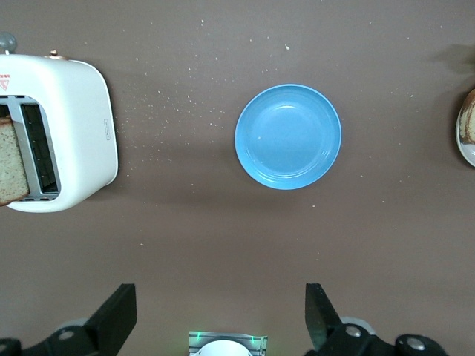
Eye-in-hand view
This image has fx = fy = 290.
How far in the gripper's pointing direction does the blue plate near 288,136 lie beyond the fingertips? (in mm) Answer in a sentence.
The gripper's remaining advance to be level with the blue plate near 288,136 is 398 millimetres.
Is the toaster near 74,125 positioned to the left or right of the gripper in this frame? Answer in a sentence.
To center on the toaster near 74,125, the arm must translate left.
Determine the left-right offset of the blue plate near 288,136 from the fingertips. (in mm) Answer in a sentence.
The lateral move that lines the hand up with the blue plate near 288,136 is 102 millimetres to the right.
